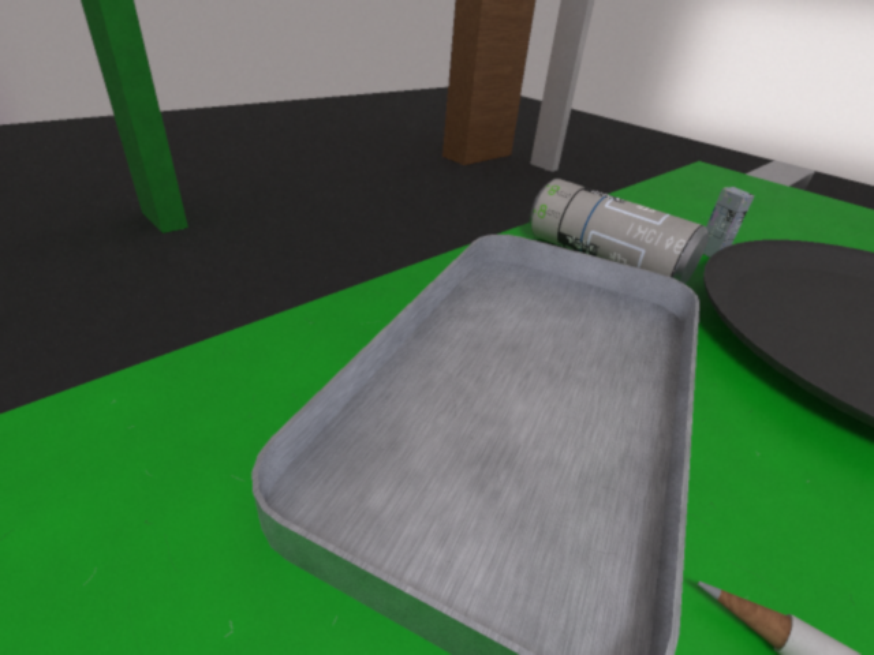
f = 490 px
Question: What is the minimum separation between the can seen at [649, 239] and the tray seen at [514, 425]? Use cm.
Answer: 1.0

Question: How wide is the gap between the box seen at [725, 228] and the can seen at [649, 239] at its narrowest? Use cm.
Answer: 5.5

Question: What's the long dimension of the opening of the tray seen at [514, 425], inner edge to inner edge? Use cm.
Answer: 28.1

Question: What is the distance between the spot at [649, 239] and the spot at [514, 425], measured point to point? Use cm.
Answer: 20.1

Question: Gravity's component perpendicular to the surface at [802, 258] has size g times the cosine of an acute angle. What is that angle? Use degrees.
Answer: 31

